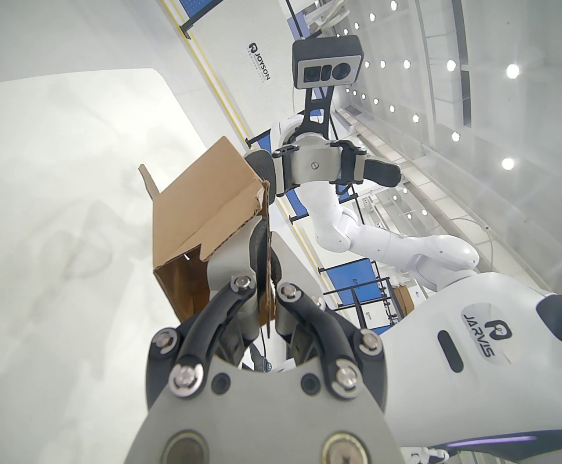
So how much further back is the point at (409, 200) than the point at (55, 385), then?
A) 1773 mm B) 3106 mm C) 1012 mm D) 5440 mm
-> D) 5440 mm
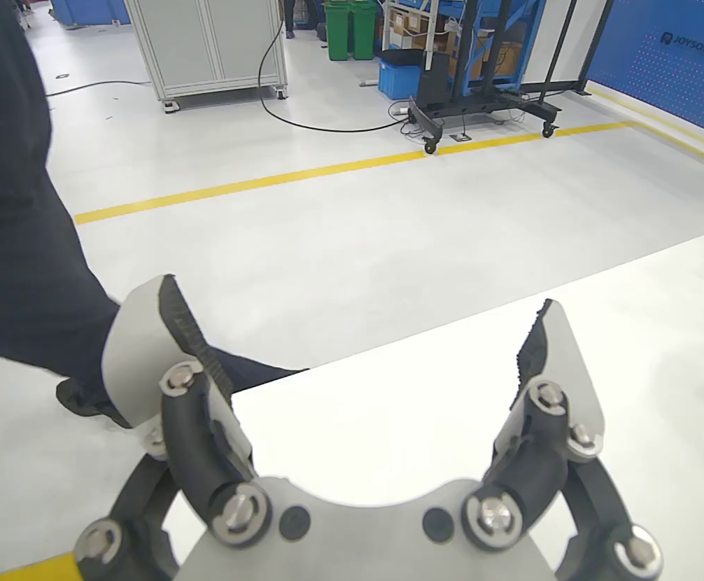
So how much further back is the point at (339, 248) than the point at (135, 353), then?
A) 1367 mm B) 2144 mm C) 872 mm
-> A) 1367 mm
